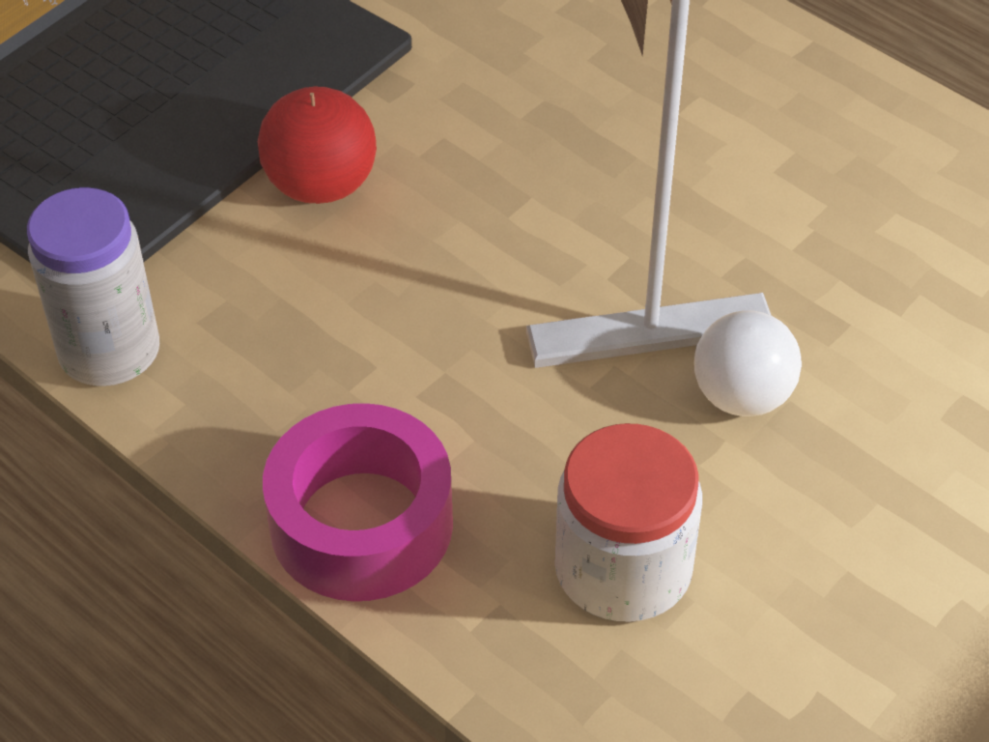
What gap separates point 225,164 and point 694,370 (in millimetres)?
376

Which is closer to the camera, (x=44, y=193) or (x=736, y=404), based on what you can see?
(x=736, y=404)

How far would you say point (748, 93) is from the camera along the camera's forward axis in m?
1.406

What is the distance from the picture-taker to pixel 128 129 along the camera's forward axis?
136.6 centimetres

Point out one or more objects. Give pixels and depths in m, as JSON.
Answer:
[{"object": "ball", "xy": [748, 363], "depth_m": 1.167}]

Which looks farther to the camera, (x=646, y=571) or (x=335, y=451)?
(x=335, y=451)

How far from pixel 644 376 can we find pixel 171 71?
0.436 meters

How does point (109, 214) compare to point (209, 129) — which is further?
point (209, 129)

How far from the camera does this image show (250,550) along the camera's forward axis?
115.2 centimetres

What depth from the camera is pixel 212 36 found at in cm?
142.9

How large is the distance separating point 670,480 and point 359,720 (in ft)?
3.294

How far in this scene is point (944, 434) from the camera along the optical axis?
1.206m

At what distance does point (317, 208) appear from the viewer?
133.3 centimetres

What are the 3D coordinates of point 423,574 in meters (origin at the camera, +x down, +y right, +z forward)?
(0.121, -0.042, 1.135)

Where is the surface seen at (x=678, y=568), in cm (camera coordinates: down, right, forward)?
(11.3, 10.5, 108.9)

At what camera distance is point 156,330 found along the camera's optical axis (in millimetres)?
1238

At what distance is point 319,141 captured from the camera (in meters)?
1.280

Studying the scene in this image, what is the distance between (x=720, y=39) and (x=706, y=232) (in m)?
0.202
